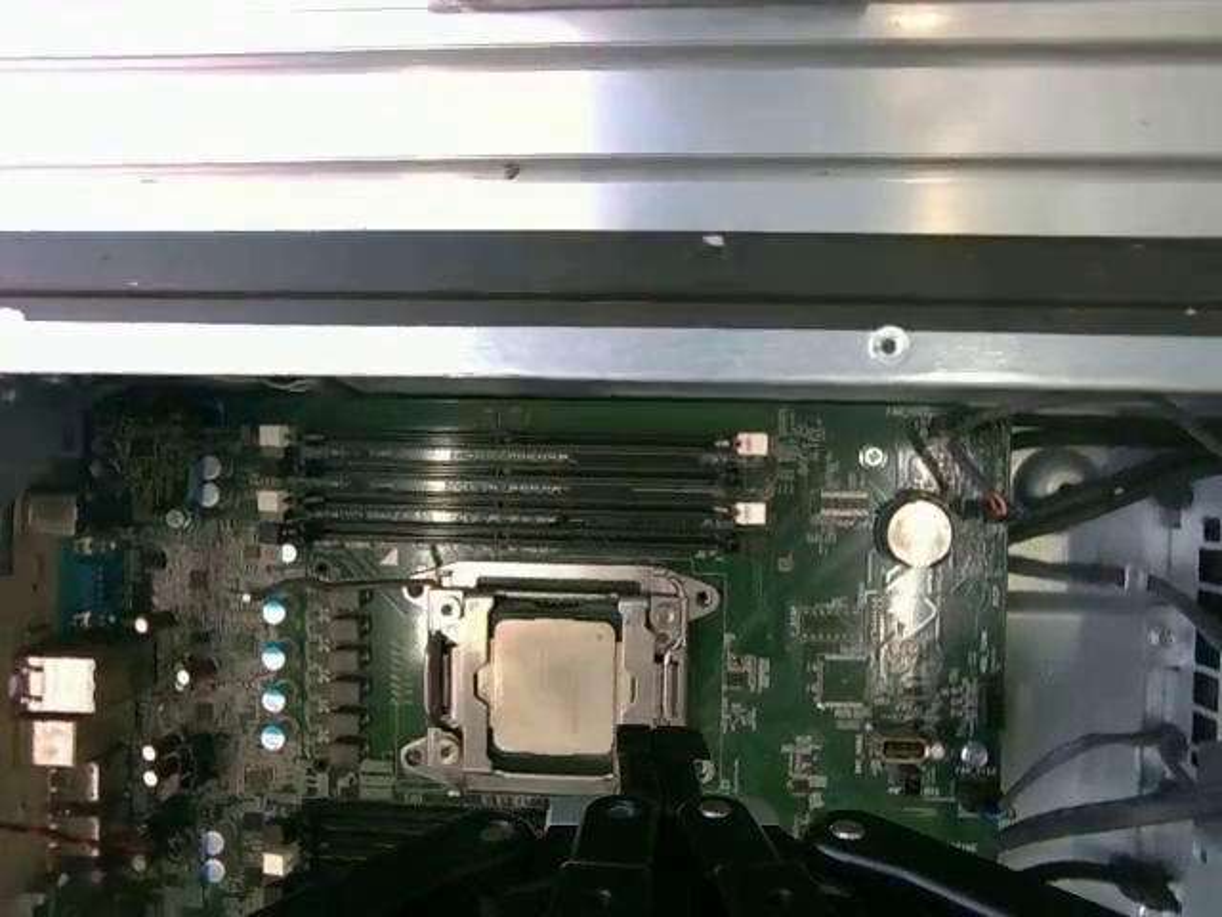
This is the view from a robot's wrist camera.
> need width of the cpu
44 mm
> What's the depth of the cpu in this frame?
242 mm
